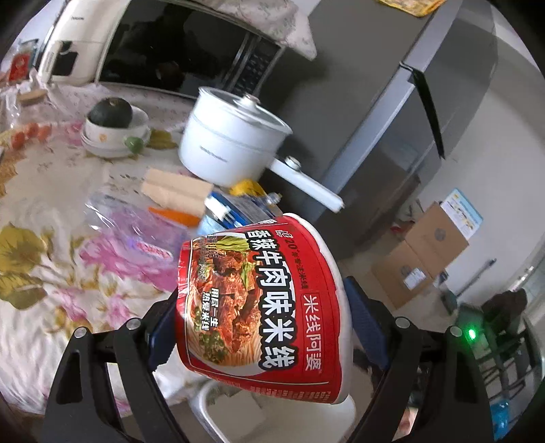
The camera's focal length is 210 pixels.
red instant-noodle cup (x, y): (262, 300)
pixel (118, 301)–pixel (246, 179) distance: 349 millimetres
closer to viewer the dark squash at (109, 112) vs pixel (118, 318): Pixel (118, 318)
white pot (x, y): (232, 143)
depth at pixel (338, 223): 688 millimetres
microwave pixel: (177, 58)
